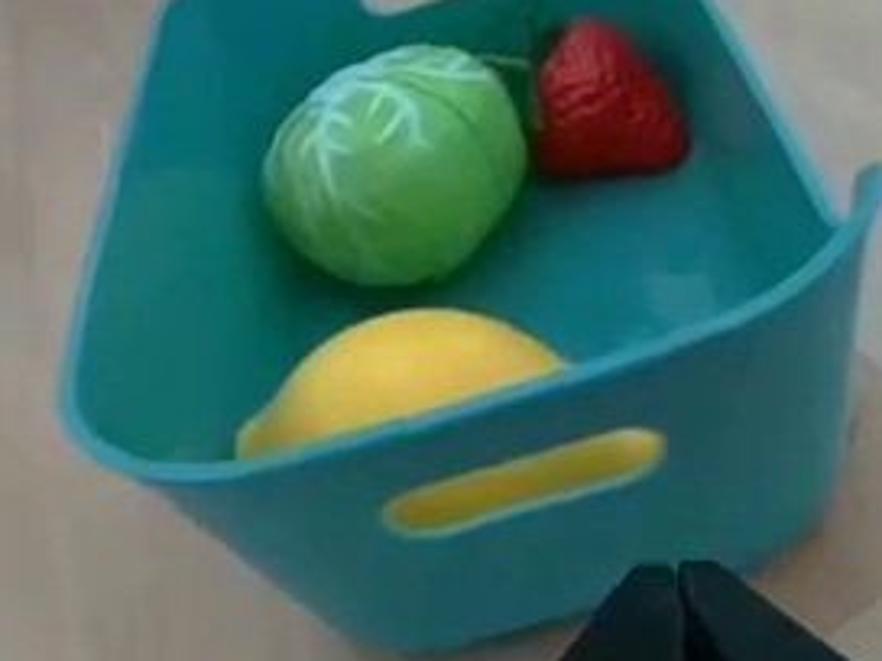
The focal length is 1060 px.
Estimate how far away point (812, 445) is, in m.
0.137
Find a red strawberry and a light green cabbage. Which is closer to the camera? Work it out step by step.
Red strawberry: pixel (607, 105), depth ≈ 21.4 cm
Light green cabbage: pixel (393, 163), depth ≈ 19.1 cm
Depths: 19.1 < 21.4
Closer to the camera: light green cabbage
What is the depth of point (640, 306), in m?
0.197
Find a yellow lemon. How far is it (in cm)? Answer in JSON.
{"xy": [393, 371], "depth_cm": 14.8}
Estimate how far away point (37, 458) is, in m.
0.217
